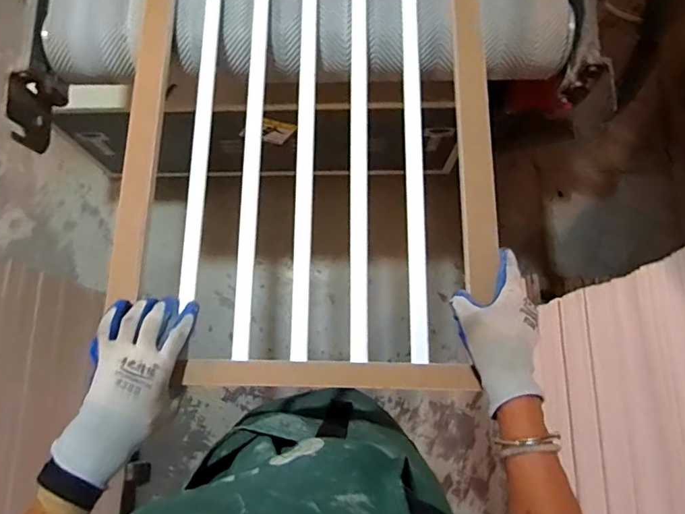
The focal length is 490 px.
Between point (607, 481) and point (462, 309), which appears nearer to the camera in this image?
point (462, 309)

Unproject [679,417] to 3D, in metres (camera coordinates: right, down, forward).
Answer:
(0.509, 0.243, 0.769)

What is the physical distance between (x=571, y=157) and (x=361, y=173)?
48.40 inches

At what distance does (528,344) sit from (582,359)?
680 millimetres

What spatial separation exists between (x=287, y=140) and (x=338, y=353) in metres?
0.286

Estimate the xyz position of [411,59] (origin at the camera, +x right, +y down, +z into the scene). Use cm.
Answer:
(9.3, -26.9, 68.6)

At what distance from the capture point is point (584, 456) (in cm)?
109.1

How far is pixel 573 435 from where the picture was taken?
1154 mm

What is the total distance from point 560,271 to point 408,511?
1.403 m

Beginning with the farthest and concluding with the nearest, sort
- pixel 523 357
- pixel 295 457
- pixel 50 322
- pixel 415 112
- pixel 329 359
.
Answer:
pixel 50 322 > pixel 415 112 > pixel 329 359 > pixel 523 357 > pixel 295 457

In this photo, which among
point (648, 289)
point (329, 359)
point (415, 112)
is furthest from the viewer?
point (648, 289)

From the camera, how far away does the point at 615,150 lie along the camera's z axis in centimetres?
162.6

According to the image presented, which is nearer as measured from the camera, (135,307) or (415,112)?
(135,307)

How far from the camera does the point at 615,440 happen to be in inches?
38.55

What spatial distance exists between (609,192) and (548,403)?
77.5 centimetres

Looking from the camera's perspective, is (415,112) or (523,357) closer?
(523,357)

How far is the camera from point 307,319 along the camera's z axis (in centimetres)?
58.4

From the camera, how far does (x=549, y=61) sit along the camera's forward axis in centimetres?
75.0

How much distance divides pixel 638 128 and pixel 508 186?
1.460ft

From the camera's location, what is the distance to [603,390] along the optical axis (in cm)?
102.5

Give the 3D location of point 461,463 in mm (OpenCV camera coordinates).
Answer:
(347, 608, 1457)

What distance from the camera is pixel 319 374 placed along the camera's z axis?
22.16 inches

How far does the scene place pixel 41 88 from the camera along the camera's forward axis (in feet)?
2.514
